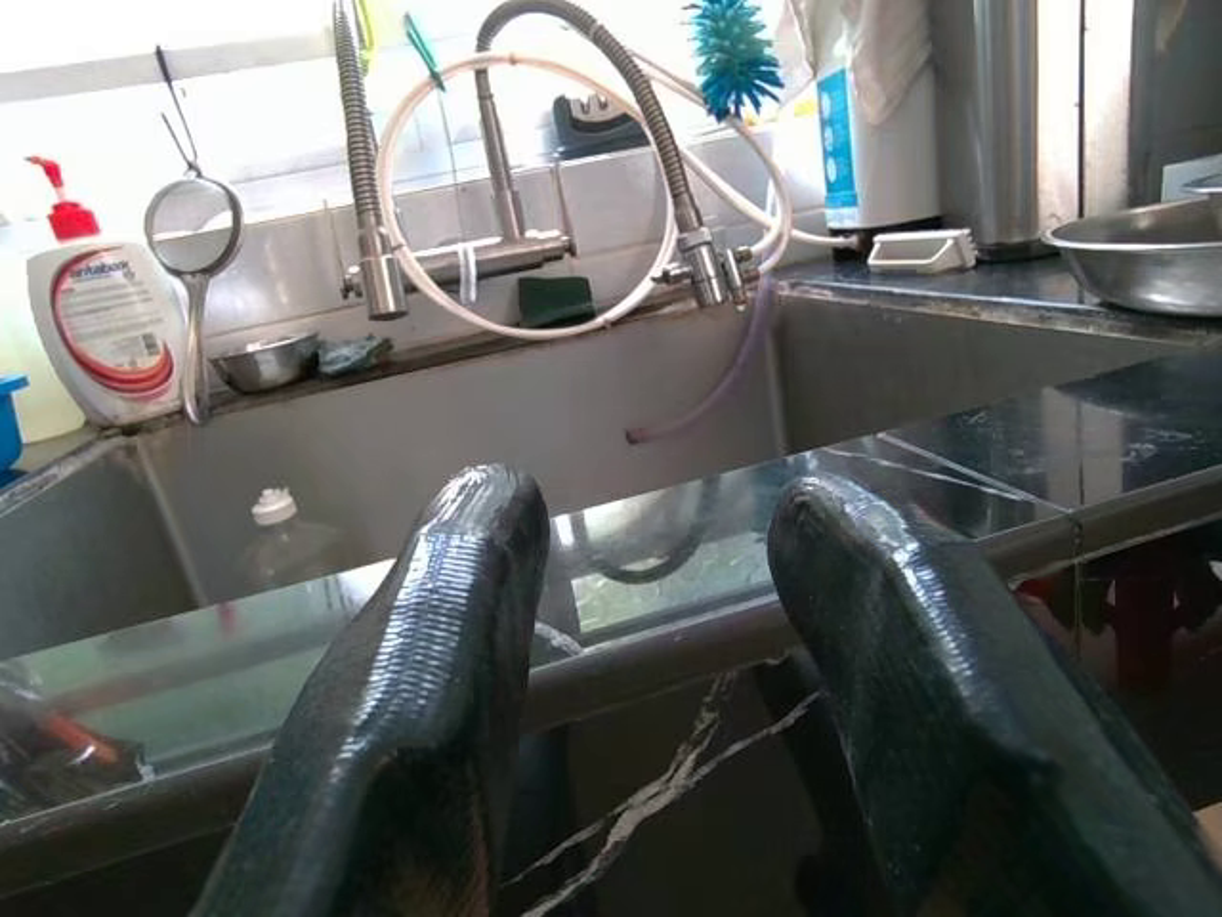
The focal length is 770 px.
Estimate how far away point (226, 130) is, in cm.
62.2
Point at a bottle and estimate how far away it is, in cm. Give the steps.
Pixel: (104, 300)
Opposite edges: (47, 161), (149, 417)
Size in pixels = √((149 - 47)² + (417 - 161)²) = 276 px
Actual size ≈ 18.5 cm
Distance from the camera = focal length · actual size / size in pixels = 770 · 18.5 / 276 = 51.6 cm
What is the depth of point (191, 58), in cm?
57.8
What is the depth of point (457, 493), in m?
0.091
